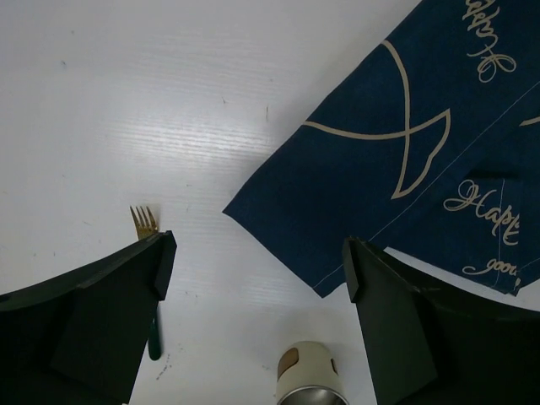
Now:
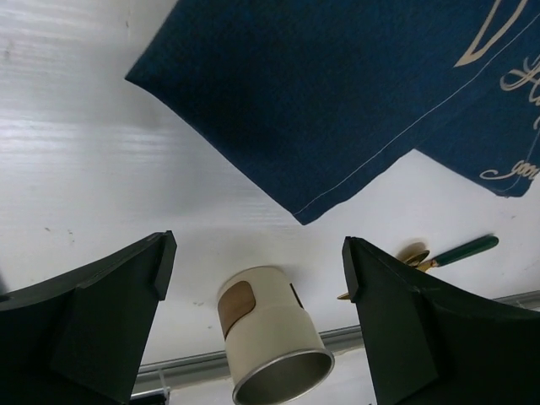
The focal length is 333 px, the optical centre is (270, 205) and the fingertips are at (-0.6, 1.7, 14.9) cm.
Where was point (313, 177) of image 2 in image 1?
[319, 263]
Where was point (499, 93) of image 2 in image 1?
[444, 212]
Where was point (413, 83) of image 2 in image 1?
[367, 209]
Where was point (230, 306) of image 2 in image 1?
[283, 363]
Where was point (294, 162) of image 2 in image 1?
[310, 254]
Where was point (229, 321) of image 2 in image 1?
[280, 372]
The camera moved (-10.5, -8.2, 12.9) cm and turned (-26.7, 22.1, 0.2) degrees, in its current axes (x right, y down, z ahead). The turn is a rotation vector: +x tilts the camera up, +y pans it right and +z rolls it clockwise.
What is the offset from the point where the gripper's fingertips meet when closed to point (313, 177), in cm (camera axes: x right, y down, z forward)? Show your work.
Match in image 1: (319, 263)
Lens distortion: small
With the camera's turn undone = (319, 263) rotated by (26.7, -22.1, -0.2) degrees = (186, 102)
Disparity in x = 186 − 313 = -127 px
Pixels from centre = 186 − 270 = -84 px
Depth = (focal length × move right − pixels from centre × move ahead) / disparity = (333 × (-10.5) − (-84) × 12.9) / (-127) = (-3496.5 − (-1083.6)) / (-127) = -2412.9 / (-127) = 19.0 cm
Right of the camera = (x − centre x) × depth / focal length = (313 − 270) × 19.0 / 333 = 2.5 cm
Down from the camera = (y − centre y) × depth / focal length = (177 − 205) × 19.0 / 333 = -1.6 cm
Offset = (right, down, depth) − fingertips = (2.5, -1.6, 19.0) − (-0.6, 1.7, 14.9) = (3.1, -3.3, 4.1) cm
Between the fingers? no
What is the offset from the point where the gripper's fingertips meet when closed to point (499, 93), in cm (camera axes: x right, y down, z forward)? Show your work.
Match in image 1: (444, 212)
Lens distortion: small
With the camera's turn undone = (444, 212) rotated by (26.7, -22.1, -0.2) degrees = (309, 53)
Disparity in x = 309 − 499 = -190 px
Pixels from centre = 309 − 270 = 39 px
Depth = (focal length × move right − pixels from centre × move ahead) / disparity = (333 × (-10.5) − 39 × 12.9) / (-190) = (-3496.5 − 503.1) / (-190) = -3999.6 / (-190) = 21.1 cm
Right of the camera ≈ 14.7 cm
Down from the camera ≈ -7.2 cm
Offset = (right, down, depth) − fingertips = (14.7, -7.2, 21.1) − (-0.6, 1.7, 14.9) = (15.3, -8.9, 6.2) cm
Between the fingers? no
